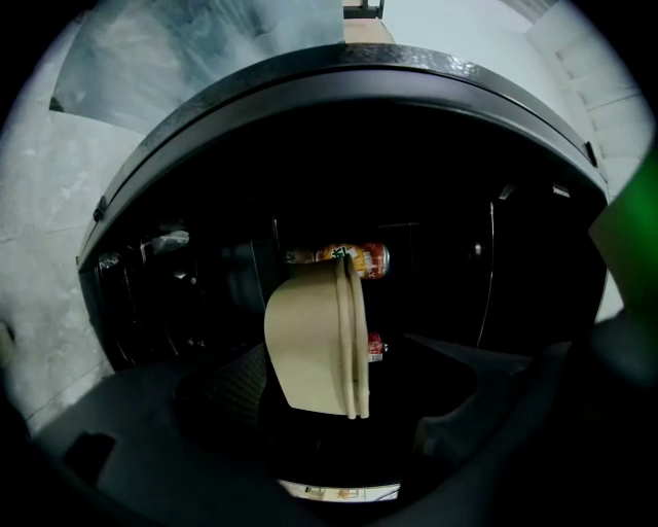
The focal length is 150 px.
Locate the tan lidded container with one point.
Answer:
[313,340]

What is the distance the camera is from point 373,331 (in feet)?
0.95

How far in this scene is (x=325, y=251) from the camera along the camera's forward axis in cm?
26.6

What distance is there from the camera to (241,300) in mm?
387
